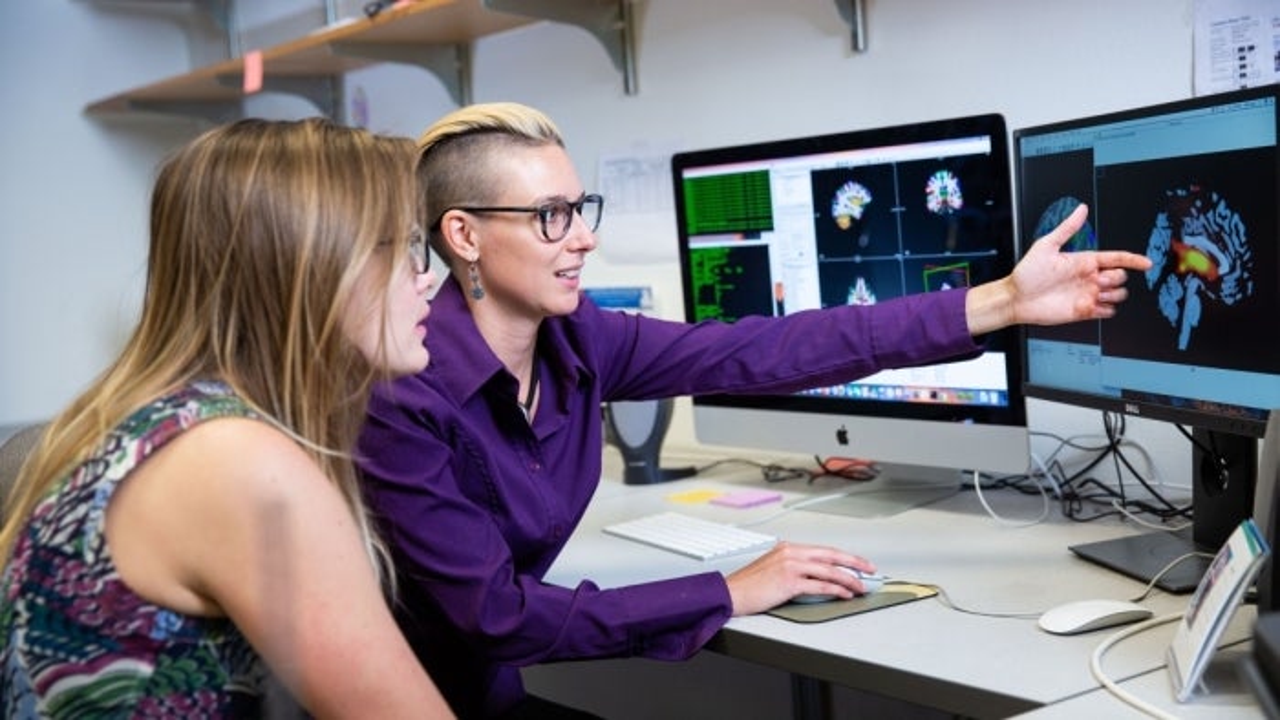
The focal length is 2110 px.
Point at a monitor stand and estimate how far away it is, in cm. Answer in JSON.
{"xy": [1207, 510], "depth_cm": 255.5}
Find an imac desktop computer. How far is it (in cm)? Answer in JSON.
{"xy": [858, 258], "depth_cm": 292.9}
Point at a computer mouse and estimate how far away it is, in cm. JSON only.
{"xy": [1090, 616], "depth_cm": 227.9}
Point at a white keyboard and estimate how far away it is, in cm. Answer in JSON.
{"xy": [692, 536], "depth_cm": 283.2}
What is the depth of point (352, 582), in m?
2.04
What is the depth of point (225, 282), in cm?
209.2
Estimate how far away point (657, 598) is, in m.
2.44
